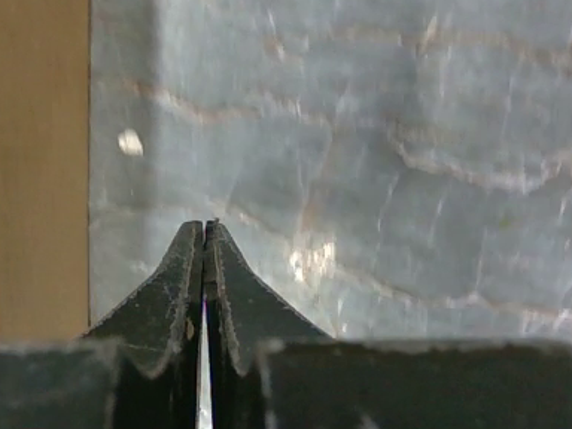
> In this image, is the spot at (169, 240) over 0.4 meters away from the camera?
No.
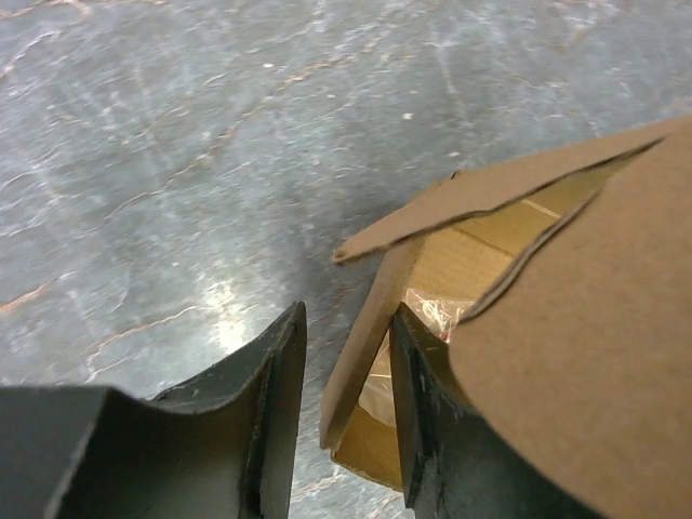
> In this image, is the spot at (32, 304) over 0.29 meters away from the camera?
No.
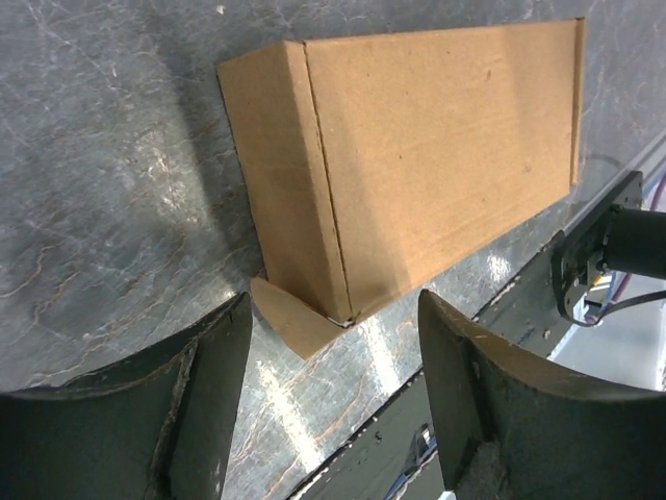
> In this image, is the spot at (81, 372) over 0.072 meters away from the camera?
Yes.
